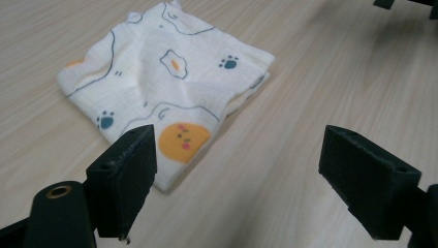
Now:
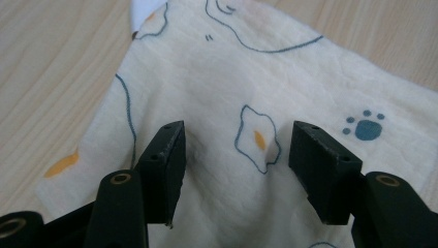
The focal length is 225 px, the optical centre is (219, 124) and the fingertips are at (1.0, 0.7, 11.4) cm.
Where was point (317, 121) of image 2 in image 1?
[207, 61]
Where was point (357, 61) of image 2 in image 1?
[229, 37]
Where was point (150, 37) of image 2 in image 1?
[132, 23]
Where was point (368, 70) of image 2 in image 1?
[233, 41]
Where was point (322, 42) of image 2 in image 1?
[214, 30]
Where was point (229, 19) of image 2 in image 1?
[173, 20]
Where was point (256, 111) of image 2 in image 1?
[177, 54]
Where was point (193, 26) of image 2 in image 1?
[155, 20]
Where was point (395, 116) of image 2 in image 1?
[243, 58]
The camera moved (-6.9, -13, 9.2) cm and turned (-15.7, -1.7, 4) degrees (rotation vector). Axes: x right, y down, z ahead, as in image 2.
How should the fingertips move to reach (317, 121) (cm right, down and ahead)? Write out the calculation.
In image 1: (207, 61)
Lens distortion: small
Corrected for the turn = (207, 61) rotated by (15.7, 1.7, -4) degrees = (205, -12)
Disparity in y = -12 - 121 = -133 px
Pixels from centre = -12 - 124 = -136 px
Depth = (focal length × move down - pixels from centre × move ahead) / disparity = (225 × (-13) - (-136) × 9.2) / (-133) = (-2925 - (-1251.2)) / (-133) = -1673.8 / (-133) = 12.6 cm
Right of the camera = (x - centre x) × depth / focal length = (317 - 219) × 12.6 / 225 = 5.5 cm
Down from the camera = (y - centre y) × depth / focal length = (121 - 124) × 12.6 / 225 = -0.2 cm
From the fingertips = (right, down, depth) - fingertips = (5.5, -0.2, 12.6) - (1.0, 0.7, 11.4) = (4.5, -0.9, 1.2) cm
Between the fingers? maybe
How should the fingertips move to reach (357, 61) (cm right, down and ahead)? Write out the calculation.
In image 1: (229, 37)
Lens distortion: small
Corrected for the turn = (229, 37) rotated by (15.7, 1.7, -4) degrees = (228, -46)
Disparity in x = 228 - 357 = -129 px
Pixels from centre = 228 - 219 = 9 px
Depth = (focal length × move right - pixels from centre × move ahead) / disparity = (225 × (-6.9) - 9 × 9.2) / (-129) = (-1552.5 - 82.8) / (-129) = -1635.3 / (-129) = 12.7 cm
Right of the camera ≈ 8.0 cm
Down from the camera ≈ -3.6 cm
From the fingertips = (right, down, depth) - fingertips = (8.0, -3.6, 12.7) - (1.0, 0.7, 11.4) = (7.0, -4.3, 1.3) cm
Between the fingers? no
